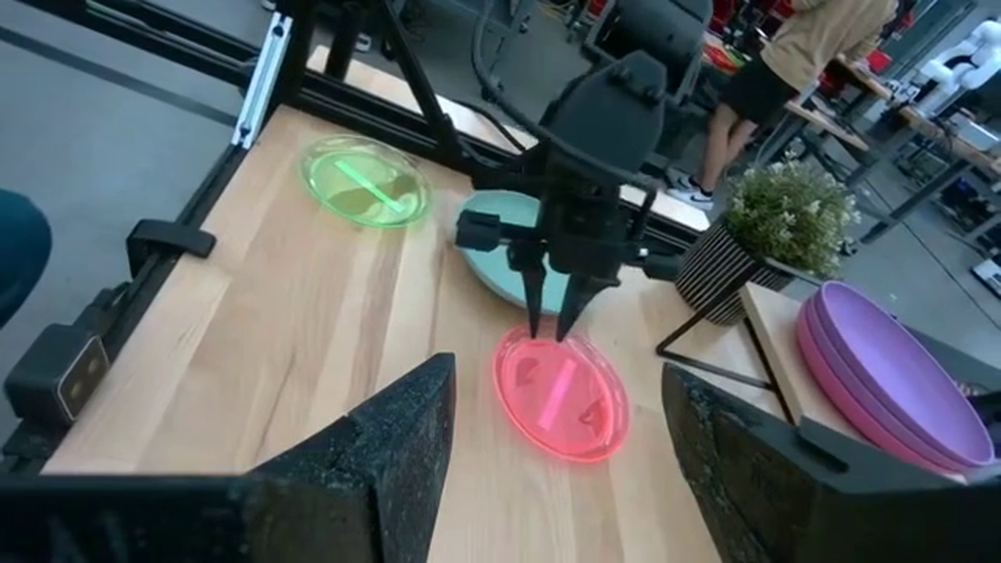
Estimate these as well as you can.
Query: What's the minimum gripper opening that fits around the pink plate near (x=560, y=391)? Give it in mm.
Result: 156 millimetres
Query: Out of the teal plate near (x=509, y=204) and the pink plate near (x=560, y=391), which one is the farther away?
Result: the teal plate
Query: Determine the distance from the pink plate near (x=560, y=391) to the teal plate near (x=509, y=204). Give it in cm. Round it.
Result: 26 centimetres
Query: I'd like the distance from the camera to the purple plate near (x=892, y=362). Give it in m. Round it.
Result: 0.50 metres
